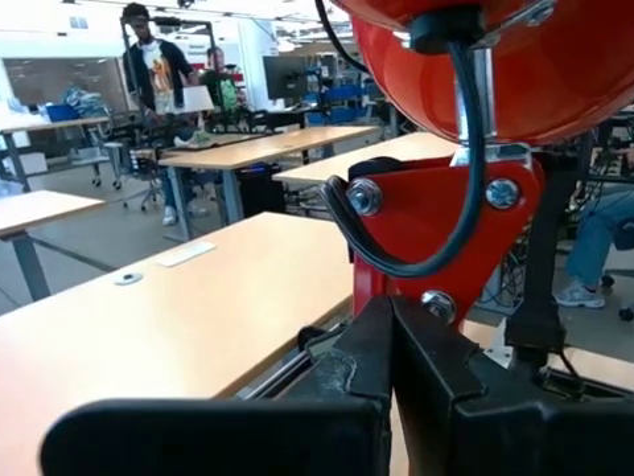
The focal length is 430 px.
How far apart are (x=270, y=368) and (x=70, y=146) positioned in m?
6.07

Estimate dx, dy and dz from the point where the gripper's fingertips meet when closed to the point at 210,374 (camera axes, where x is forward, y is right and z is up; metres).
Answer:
(0.723, -0.220, -0.240)

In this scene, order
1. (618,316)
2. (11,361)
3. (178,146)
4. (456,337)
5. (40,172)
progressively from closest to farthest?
1. (456,337)
2. (11,361)
3. (618,316)
4. (178,146)
5. (40,172)

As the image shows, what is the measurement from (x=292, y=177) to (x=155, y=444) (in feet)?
8.38

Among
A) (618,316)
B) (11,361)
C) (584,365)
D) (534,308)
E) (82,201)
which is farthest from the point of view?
(82,201)

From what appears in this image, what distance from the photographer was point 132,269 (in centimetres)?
140.2

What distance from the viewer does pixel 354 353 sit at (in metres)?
0.07

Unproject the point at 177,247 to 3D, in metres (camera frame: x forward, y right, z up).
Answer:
(1.555, -0.485, -0.035)

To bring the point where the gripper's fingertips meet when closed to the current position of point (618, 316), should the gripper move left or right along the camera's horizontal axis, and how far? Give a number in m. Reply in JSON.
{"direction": "right", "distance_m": 1.516}

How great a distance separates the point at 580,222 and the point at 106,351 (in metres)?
2.24

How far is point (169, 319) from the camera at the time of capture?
106.6 centimetres

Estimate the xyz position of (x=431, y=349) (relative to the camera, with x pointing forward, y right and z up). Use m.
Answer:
(0.072, 0.020, -0.019)

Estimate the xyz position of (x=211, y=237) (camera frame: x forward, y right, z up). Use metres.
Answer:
(1.630, -0.384, 0.002)

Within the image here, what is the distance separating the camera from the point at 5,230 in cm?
207.6

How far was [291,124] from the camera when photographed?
460.6 centimetres

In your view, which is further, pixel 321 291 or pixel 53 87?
pixel 53 87

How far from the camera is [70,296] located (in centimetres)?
125.2

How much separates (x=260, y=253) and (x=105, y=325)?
51.2 centimetres

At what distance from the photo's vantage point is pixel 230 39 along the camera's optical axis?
17.667 feet

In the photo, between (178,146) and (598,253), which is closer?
(598,253)

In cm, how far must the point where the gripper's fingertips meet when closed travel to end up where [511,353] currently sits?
75.0

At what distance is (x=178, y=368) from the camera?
869 mm

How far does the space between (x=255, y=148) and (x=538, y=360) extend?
9.848 feet

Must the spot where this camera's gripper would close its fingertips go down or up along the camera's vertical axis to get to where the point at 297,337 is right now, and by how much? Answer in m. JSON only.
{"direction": "down", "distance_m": 0.193}

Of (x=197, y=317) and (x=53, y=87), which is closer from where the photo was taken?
(x=197, y=317)

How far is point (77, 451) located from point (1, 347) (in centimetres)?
122.9

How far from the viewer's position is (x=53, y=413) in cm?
78.2
